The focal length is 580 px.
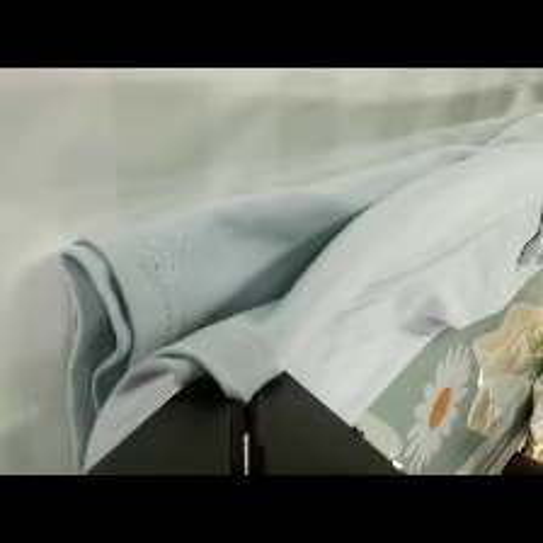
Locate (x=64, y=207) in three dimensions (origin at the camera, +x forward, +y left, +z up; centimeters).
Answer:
(17.5, 5.7, 2.2)

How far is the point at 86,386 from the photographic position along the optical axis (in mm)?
197

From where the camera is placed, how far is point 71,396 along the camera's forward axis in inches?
7.66

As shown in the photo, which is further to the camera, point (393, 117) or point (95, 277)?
point (393, 117)

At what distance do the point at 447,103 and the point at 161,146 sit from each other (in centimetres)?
21.2

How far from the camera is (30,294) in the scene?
175mm

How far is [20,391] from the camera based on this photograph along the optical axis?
0.599 feet

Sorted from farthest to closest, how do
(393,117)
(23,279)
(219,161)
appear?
(393,117) → (219,161) → (23,279)

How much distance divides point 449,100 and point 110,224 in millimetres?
238

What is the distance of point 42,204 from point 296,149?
119mm

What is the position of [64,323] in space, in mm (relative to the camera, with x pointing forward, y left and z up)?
(187, 61, -14)

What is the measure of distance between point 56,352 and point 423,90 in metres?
0.237

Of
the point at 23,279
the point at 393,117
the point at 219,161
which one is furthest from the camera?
the point at 393,117

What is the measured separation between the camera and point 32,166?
16.5cm

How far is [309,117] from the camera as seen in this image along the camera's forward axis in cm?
25.1

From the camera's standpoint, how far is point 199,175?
0.213 m

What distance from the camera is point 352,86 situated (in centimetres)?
26.8

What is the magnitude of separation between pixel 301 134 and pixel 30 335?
140 mm

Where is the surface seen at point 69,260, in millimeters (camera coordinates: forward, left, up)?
(181, 57, 6)

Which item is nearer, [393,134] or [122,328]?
[122,328]

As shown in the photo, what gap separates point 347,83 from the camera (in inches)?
10.43

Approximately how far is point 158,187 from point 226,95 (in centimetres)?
4.4

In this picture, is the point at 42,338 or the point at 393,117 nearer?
the point at 42,338
